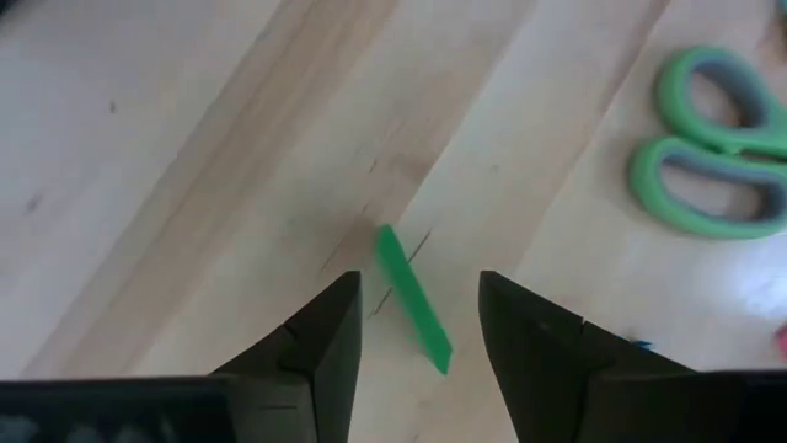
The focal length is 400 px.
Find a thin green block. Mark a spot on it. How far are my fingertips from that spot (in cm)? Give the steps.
Where the fingertips would meet: at (428, 288), depth ≈ 10.9 cm
Thin green block: at (411, 298), depth ≈ 13.3 cm
Ahead = object depth - fingertip depth = 13.3 - 10.9 = 2.4 cm
Right of the fingertips ≈ -0.3 cm
Down from the fingertips ≈ 0.7 cm
Distance = √(ahead² + right² + down²) = √(2.4² + (-0.3)² + 0.7²) = 2.5 cm
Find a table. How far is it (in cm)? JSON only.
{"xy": [185, 149], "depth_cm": 13.1}
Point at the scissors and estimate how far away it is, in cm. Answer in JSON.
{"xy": [715, 160], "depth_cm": 15.4}
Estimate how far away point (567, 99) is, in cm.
15.2
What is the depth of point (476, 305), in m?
0.14
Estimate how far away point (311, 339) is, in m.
0.07
